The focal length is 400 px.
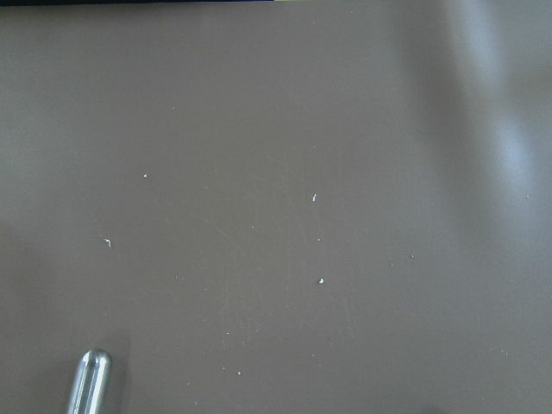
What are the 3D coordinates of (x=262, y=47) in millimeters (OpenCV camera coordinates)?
(-13, -154, 381)

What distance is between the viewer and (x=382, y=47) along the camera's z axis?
38.7 centimetres

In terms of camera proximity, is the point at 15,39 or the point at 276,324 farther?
the point at 15,39

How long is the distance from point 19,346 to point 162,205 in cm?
15.3

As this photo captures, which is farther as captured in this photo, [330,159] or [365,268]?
[330,159]

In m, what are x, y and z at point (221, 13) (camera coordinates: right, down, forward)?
(-0.054, -0.190, 0.389)

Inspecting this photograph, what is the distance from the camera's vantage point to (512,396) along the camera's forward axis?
1.033 feet

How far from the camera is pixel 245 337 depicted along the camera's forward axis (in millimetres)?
317

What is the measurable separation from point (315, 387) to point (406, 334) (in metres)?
0.085

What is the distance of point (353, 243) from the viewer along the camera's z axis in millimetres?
339

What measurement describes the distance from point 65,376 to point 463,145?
385 mm

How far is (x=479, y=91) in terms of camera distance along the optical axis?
379mm

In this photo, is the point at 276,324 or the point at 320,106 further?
the point at 320,106

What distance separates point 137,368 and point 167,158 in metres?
0.173

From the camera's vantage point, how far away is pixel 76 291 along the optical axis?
0.320 meters

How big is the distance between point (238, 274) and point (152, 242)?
0.076 metres

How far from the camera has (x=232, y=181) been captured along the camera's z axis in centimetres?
34.8

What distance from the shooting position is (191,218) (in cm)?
33.8

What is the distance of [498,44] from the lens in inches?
15.47

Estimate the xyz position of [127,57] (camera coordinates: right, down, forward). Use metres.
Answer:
(-0.139, -0.141, 0.373)

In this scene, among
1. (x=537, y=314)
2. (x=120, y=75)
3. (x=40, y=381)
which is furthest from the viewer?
(x=120, y=75)

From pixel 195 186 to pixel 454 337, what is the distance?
247 millimetres

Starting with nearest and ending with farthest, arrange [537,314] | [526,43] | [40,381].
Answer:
[40,381] < [537,314] < [526,43]
